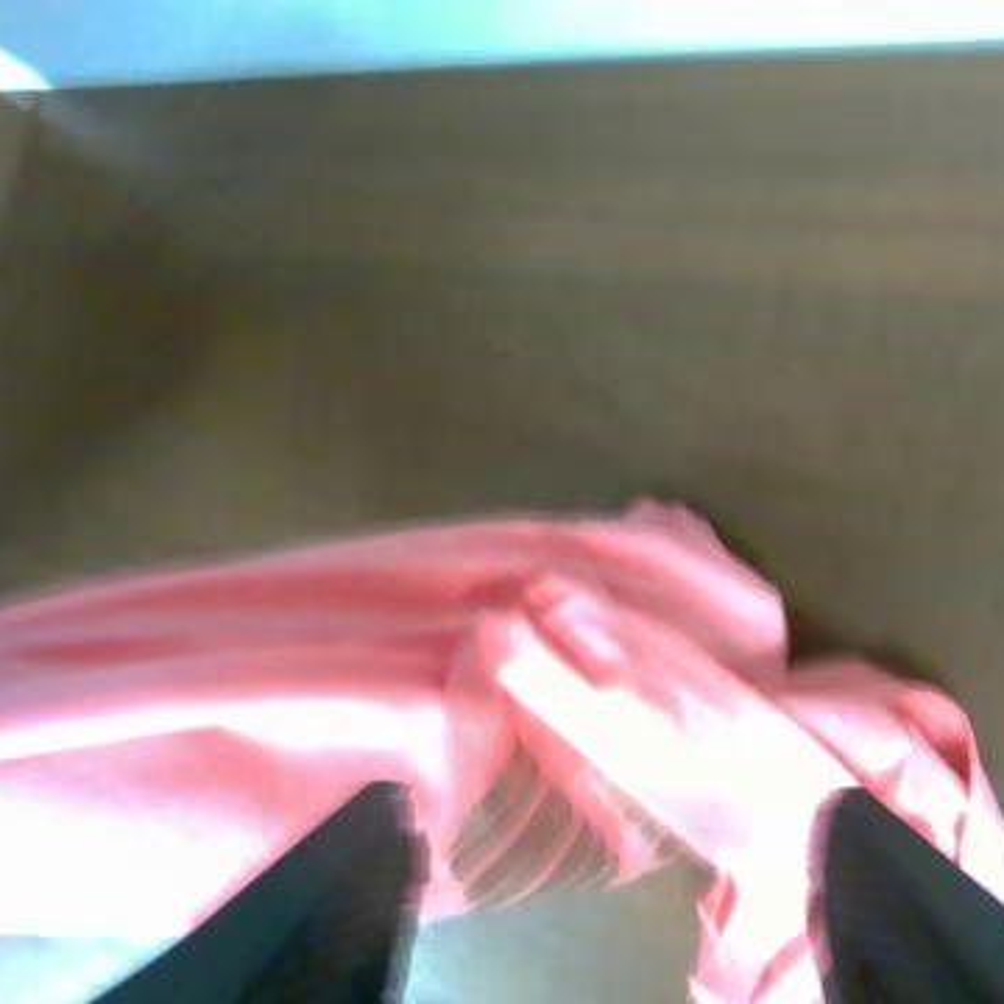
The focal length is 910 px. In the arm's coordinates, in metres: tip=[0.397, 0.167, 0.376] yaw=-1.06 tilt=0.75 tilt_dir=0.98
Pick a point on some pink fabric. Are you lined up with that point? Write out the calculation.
Pink fabric: pixel (51, 776)
Where the gripper would land, going straight down: (912, 737)
Offset right in the image ≈ -0.202 m
Offset up in the image ≈ -0.007 m
Image right, in the arm's axes = (cos(yaw), sin(yaw)) = (cos(-1.06), sin(-1.06)) = (0.489, -0.872)
Image up, in the arm's axes = (-sin(yaw), cos(yaw)) = (0.872, 0.489)
Move = offset right * image right + offset up * image up = -0.202 * (0.489, -0.872) + (-0.007) * (0.872, 0.489) = (-0.105, 0.173) m
Target = tip + move = (0.397, 0.167) + (-0.105, 0.173) = (0.292, 0.340) m
Distance to move = sqrt((-0.105)^2 + 0.173^2) = 0.202 m
Lined up (within 0.02 m)? 0.202 >= 0.02, so no
